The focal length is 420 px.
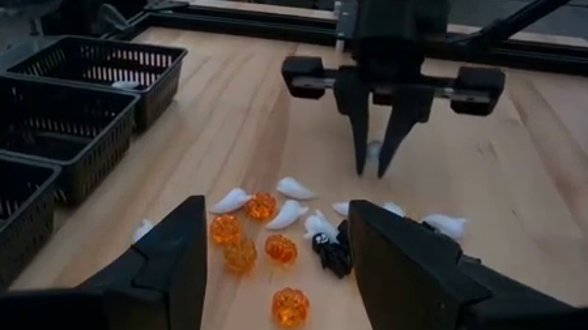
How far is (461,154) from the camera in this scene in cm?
41.8

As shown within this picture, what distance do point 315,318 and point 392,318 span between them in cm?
18.2

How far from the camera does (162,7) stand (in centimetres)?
67.1

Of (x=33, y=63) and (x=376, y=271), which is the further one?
(x=33, y=63)

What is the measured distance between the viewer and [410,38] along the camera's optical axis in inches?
12.68

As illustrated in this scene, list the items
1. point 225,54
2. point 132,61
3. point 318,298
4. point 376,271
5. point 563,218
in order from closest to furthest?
point 376,271, point 318,298, point 563,218, point 132,61, point 225,54

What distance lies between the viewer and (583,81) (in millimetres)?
584

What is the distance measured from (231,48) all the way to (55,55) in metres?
0.236

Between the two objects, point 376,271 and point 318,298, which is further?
point 318,298

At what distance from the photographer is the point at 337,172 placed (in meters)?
0.379

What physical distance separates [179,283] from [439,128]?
42.5 centimetres

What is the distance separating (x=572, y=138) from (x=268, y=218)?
343 mm

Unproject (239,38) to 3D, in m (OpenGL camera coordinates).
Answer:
(-0.083, 0.192, -0.630)

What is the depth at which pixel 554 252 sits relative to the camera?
32.1cm

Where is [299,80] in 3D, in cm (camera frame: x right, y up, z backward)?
(0.5, 7.9, -39.1)

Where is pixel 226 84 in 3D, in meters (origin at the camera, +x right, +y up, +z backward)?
(-0.082, 0.098, -0.503)

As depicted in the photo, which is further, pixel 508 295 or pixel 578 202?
pixel 578 202

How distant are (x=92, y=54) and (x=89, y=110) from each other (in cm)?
12.7

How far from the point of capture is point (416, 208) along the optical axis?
34.8cm

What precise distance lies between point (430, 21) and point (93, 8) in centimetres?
255.6

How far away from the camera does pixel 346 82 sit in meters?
0.363

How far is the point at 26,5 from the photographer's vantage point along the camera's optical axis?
1.956 m

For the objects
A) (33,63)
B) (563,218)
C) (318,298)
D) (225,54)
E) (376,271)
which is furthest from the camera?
(225,54)
